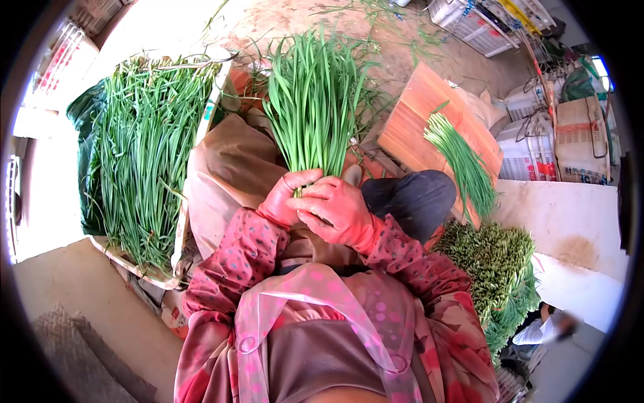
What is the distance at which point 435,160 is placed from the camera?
1.884 ft

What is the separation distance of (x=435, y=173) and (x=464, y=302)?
0.329m

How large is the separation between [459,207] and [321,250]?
1.834 ft

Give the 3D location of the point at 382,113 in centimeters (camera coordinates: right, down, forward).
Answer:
(27.2, -38.8, 80.7)

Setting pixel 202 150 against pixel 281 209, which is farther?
pixel 202 150

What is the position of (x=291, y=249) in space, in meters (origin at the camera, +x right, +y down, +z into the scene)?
(-0.052, 0.086, 0.373)

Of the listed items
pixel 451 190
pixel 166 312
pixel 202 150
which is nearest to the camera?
pixel 202 150

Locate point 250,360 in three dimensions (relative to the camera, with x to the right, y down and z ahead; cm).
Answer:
(-7.3, 16.5, 16.1)

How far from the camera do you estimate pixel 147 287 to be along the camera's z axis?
55.2 cm

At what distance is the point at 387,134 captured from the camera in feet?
1.761

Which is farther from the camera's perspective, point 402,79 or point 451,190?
point 402,79

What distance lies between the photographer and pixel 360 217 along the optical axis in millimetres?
293

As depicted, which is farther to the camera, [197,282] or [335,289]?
[197,282]

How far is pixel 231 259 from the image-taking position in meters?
0.308

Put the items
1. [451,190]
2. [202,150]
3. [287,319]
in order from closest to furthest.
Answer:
[287,319] < [202,150] < [451,190]

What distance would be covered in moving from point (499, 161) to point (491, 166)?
0.087 m

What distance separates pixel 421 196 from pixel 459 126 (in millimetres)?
386

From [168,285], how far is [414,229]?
668 mm

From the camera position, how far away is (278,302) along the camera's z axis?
8.02 inches

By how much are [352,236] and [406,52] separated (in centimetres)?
107.4

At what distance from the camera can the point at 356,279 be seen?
10.77 inches

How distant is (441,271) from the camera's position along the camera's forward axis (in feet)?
1.041

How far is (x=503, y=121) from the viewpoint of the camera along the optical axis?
925mm
